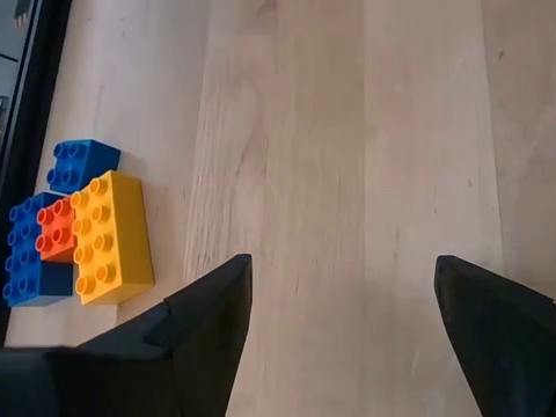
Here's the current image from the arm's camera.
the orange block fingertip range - 18 cm
